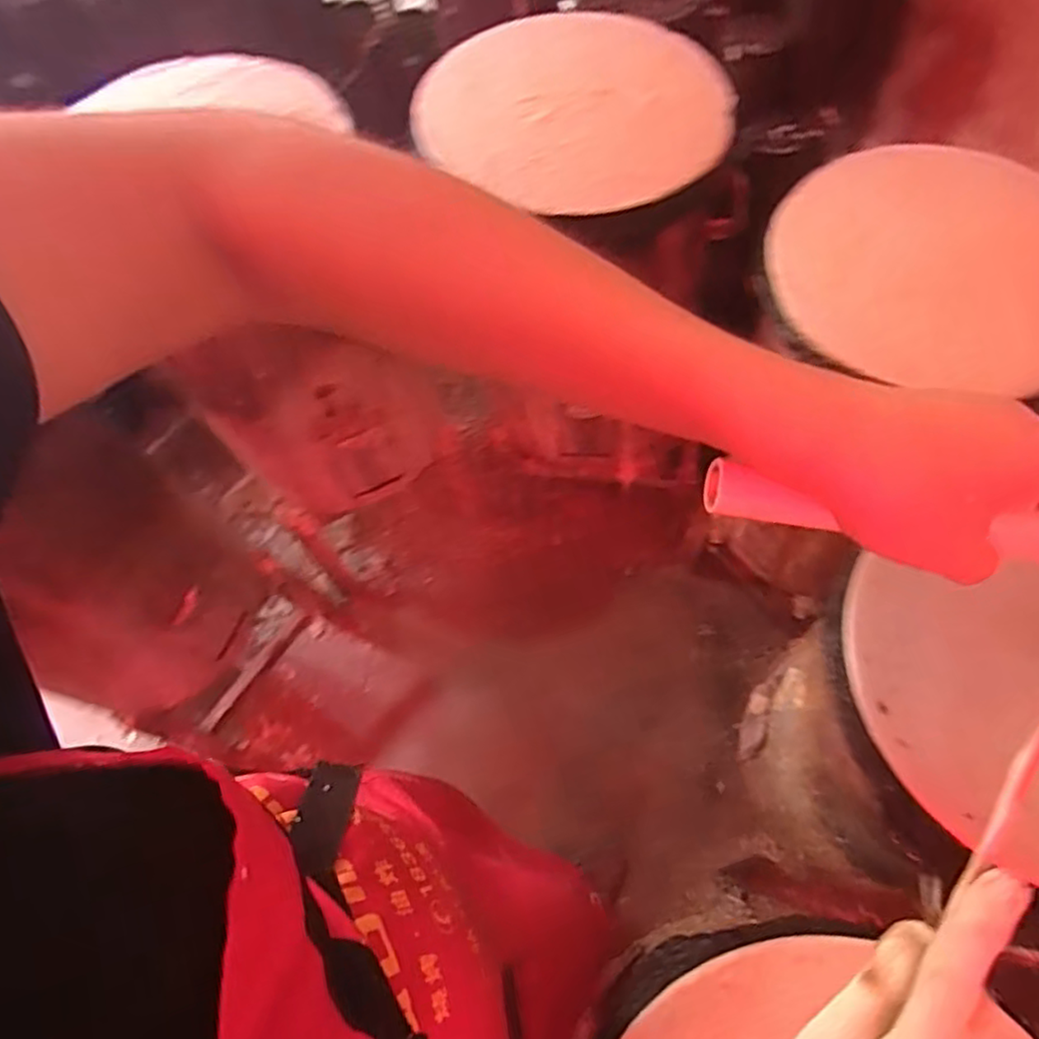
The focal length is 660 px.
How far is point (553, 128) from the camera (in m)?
0.78
